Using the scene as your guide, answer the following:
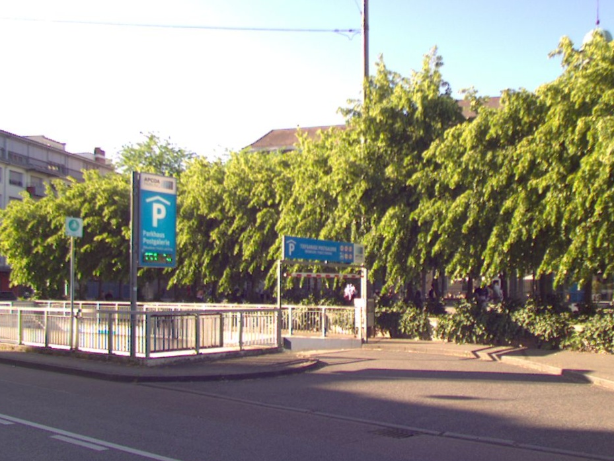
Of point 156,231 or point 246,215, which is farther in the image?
point 246,215

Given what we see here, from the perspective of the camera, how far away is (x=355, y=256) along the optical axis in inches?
746

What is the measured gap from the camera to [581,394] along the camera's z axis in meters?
10.1

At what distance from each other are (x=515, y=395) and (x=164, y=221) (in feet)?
27.4

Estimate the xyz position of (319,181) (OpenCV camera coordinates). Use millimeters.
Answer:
(446, -1654, 23467)

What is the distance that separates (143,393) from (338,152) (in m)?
13.4

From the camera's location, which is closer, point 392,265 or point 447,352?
point 447,352

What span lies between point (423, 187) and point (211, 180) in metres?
14.4

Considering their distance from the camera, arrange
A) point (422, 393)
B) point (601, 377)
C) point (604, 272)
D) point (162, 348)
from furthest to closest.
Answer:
point (604, 272), point (162, 348), point (601, 377), point (422, 393)

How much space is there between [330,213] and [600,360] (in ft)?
34.7

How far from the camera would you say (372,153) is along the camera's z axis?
67.9ft

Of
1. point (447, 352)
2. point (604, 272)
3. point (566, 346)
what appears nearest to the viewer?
point (566, 346)

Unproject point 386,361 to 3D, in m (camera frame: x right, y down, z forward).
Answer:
(1.84, 2.97, 15.18)

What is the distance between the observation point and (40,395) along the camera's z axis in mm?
10164

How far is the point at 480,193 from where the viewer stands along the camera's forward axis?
678 inches

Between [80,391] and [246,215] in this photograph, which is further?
[246,215]

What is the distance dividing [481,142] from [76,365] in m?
11.5

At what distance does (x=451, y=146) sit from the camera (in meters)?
17.8

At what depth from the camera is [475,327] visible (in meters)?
17.8

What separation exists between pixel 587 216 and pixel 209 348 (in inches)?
357

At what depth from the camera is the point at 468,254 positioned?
56.1 feet

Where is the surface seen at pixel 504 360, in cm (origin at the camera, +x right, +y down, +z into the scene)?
(444, 285, 1467)

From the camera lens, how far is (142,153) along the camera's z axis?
52.8 metres
